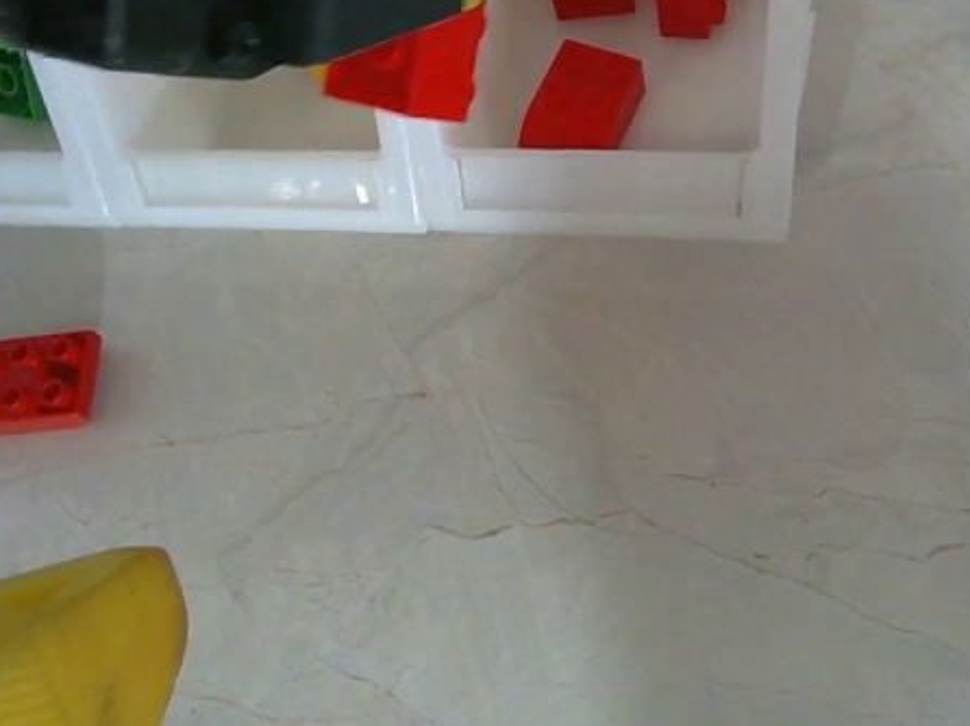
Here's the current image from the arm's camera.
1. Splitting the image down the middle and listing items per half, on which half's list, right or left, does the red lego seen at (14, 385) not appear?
right
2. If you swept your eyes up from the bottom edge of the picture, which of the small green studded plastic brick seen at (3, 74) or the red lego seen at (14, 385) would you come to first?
the red lego
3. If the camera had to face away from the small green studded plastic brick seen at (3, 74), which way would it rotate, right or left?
right
